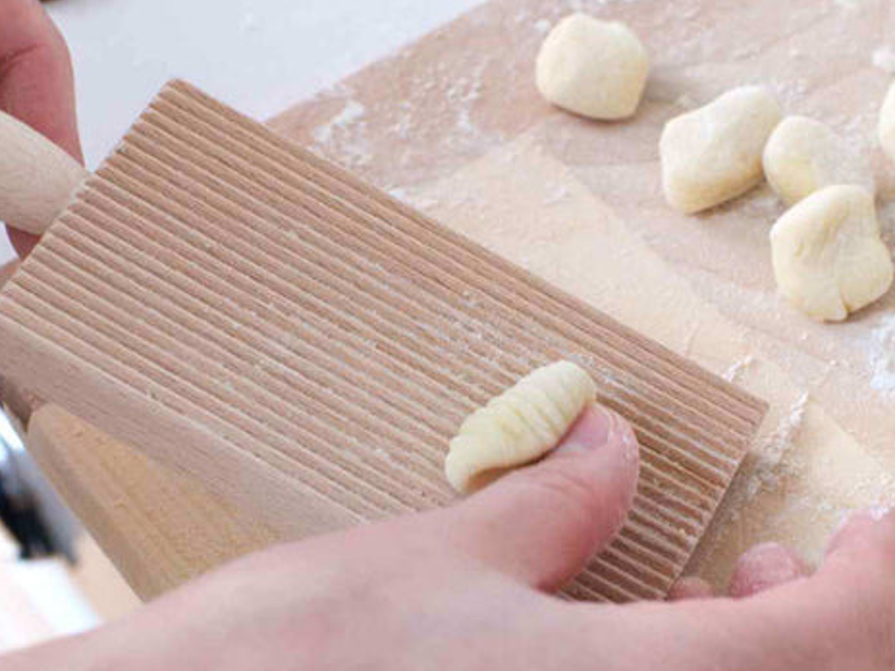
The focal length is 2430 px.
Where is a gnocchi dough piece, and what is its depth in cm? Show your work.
Position in the image: (519, 423)
Edges: (446, 477), (587, 375)
Size in the image = √((587 − 446)² + (477 − 375)²) = 174 px
Physical size ≈ 2.9 cm
Distance from the camera = focal length × physical size ÷ size in the image = 2430 × 2.9 ÷ 174 = 40.5 cm
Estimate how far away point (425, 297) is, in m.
0.435
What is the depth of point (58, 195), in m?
0.435
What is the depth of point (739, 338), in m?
0.469
